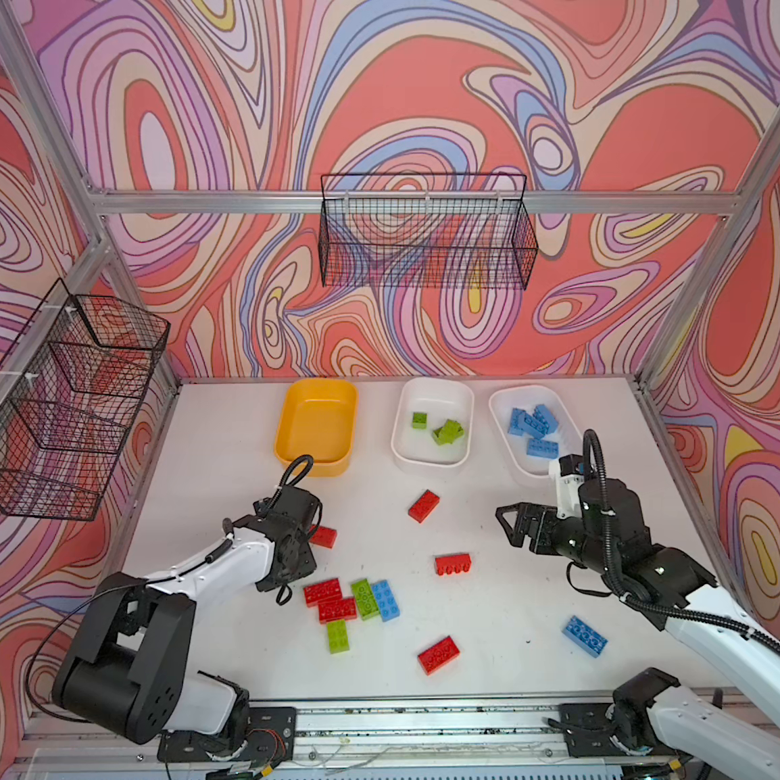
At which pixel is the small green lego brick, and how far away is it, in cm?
(452, 430), 108.9 cm
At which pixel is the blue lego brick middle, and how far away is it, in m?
(540, 449), 1.085 m
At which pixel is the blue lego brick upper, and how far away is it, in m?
(520, 422), 1.114 m
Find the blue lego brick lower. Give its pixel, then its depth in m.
(539, 426), 1.116 m
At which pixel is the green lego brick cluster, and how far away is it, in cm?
(367, 603), 86.2 cm
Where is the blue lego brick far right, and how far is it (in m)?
(584, 637), 0.825 m
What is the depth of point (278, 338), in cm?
119.8
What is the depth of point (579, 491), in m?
0.629
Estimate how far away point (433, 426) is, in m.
1.144
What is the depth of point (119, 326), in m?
1.000
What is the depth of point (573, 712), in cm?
76.5
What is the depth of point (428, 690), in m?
0.797
